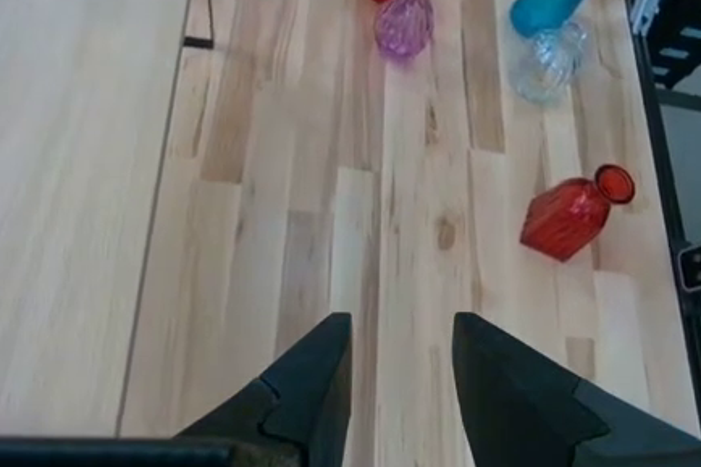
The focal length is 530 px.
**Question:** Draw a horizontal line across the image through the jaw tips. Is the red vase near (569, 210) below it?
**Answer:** No.

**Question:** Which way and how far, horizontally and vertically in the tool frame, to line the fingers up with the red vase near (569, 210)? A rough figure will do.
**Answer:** 17 centimetres to the right, 8 centimetres down.

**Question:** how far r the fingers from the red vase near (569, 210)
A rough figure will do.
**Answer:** About 40 centimetres.

